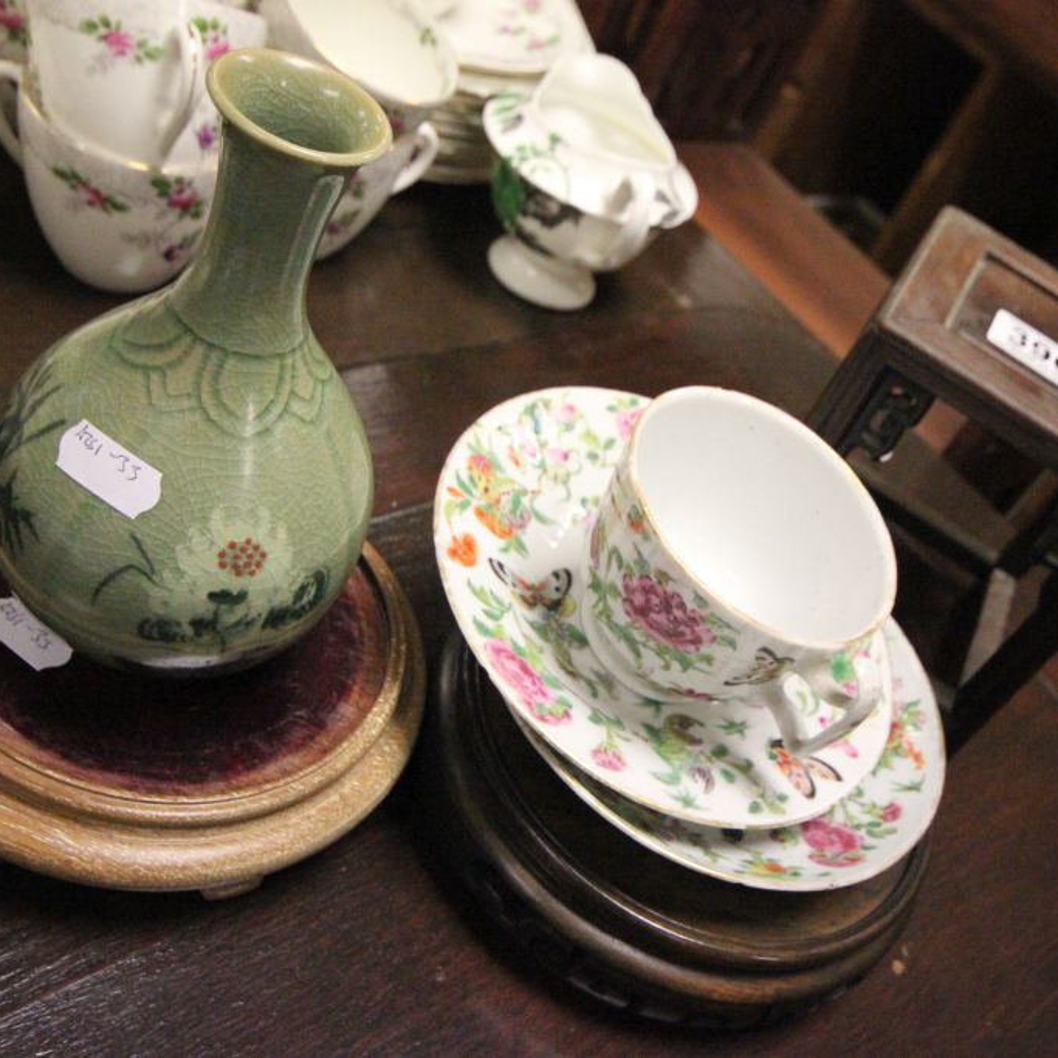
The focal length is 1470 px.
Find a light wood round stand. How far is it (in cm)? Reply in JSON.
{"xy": [123, 727], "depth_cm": 40.4}
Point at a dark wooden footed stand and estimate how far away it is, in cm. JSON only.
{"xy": [632, 889], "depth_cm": 44.1}
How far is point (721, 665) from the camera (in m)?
0.423
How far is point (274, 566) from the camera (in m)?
0.387
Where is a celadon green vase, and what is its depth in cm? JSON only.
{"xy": [202, 415], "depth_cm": 37.2}
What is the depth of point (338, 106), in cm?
36.1
